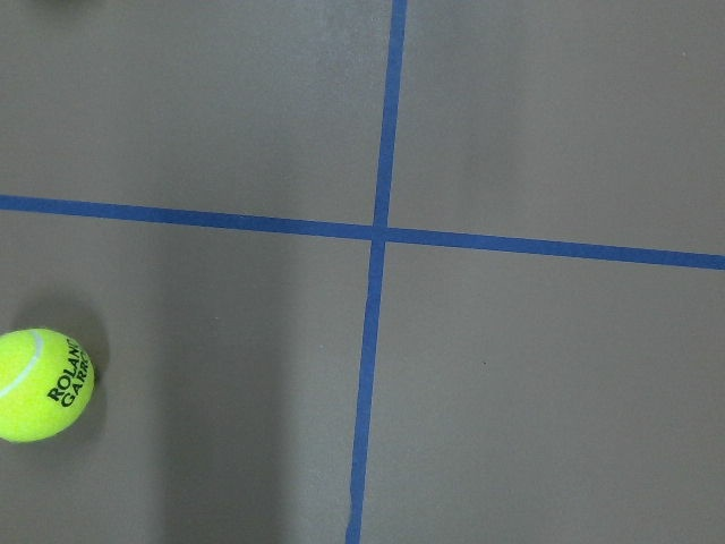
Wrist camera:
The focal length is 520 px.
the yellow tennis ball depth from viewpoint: 30.5 cm.
